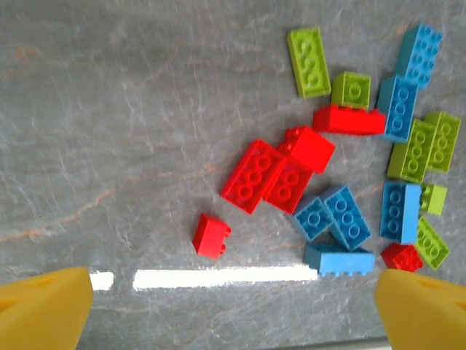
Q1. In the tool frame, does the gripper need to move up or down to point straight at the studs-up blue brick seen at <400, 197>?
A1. down

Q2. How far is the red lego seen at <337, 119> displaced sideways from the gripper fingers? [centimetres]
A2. 9.9 centimetres to the right

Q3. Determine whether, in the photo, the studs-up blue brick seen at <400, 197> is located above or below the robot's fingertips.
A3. above

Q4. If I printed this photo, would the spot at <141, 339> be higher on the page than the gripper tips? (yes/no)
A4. no

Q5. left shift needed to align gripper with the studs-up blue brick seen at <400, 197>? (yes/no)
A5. no

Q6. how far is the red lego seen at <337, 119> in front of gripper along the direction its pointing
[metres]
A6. 0.202 metres

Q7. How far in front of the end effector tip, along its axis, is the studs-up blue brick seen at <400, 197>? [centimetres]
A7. 20.0 centimetres

